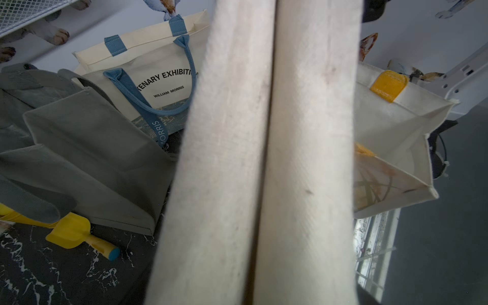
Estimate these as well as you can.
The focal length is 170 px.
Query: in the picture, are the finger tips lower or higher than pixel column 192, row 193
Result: Lower
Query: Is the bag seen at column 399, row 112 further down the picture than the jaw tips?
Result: No
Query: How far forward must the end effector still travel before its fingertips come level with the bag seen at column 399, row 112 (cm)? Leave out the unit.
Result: 20.1
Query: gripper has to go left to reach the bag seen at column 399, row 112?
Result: No
